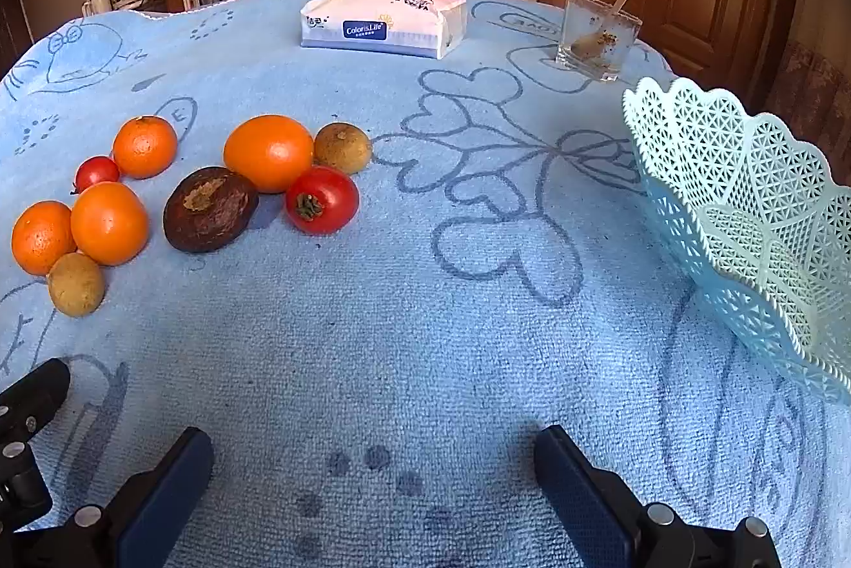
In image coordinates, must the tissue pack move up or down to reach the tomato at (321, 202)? down
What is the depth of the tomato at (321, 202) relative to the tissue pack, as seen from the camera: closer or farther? closer
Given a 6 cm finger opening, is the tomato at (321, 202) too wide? No
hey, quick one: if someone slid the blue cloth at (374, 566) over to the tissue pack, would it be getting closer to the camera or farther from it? farther
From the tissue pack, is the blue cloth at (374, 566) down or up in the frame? down
